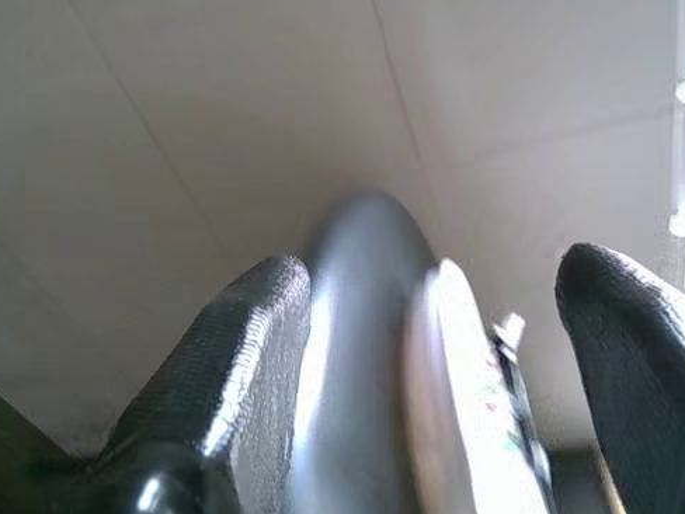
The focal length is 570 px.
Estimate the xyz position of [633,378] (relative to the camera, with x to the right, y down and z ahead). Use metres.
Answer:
(0.037, 0.015, 0.070)

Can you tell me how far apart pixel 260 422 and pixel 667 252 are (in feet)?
2.232

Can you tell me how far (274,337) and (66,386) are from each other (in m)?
0.909

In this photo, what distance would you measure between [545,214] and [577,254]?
1.749ft

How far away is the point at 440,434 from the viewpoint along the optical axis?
0.305 m

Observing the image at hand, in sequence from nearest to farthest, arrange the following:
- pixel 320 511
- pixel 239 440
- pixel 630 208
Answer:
1. pixel 239 440
2. pixel 320 511
3. pixel 630 208

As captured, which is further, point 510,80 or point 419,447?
point 510,80

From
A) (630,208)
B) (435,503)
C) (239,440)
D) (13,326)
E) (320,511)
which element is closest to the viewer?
(239,440)

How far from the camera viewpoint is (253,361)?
2.70 inches

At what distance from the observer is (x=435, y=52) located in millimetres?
488

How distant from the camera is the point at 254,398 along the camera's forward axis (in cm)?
6.8

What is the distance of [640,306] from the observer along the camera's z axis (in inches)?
2.86

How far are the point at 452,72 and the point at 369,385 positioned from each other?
0.316 m

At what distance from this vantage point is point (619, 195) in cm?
57.4

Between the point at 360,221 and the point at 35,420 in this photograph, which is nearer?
the point at 360,221

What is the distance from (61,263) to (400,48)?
0.519 meters

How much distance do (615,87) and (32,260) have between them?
70.8 cm

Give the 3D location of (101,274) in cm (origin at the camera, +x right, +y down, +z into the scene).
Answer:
(-30.4, 2.1, 74.8)

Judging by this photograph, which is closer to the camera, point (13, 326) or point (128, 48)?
point (128, 48)

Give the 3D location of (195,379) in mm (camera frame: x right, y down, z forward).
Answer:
(-16, 14, 66)

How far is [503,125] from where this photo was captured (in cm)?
52.8

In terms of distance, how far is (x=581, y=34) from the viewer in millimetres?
462

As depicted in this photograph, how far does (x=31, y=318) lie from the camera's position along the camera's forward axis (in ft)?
2.612
